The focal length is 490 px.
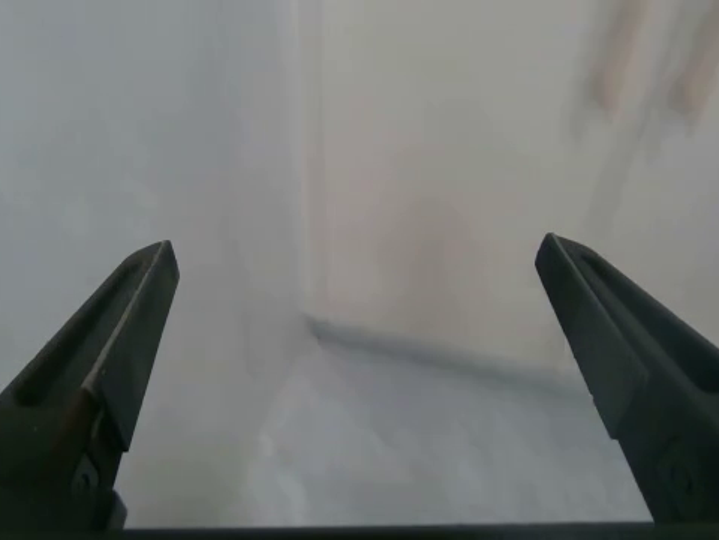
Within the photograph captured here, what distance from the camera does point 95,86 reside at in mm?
366

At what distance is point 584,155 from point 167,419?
606 millimetres

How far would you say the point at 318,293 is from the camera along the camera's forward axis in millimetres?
878

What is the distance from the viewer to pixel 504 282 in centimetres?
75.8

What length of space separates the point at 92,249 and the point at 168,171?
12.2 centimetres

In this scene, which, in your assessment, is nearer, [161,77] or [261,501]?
[161,77]

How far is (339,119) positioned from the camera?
0.69m

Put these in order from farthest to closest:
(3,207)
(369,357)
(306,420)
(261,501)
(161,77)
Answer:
(369,357), (306,420), (261,501), (161,77), (3,207)

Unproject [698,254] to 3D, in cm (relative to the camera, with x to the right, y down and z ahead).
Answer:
(43.6, -2.0, 64.9)

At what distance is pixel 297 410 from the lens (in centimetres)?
88.9

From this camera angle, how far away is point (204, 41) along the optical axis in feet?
1.60

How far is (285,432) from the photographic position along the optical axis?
2.785 ft

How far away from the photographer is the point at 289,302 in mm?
834

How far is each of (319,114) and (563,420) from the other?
68.7cm

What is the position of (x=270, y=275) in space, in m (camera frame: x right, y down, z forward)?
(-0.142, 0.009, 0.746)

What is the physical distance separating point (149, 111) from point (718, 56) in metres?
0.58

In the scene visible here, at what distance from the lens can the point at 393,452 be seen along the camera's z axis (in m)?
0.83

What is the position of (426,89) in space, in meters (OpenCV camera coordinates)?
(0.083, -0.232, 0.632)

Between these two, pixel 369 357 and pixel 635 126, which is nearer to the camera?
pixel 635 126

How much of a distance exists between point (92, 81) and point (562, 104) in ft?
1.68

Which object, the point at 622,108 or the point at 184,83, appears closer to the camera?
the point at 184,83

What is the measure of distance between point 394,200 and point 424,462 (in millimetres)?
444

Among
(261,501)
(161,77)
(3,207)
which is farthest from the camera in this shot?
(261,501)
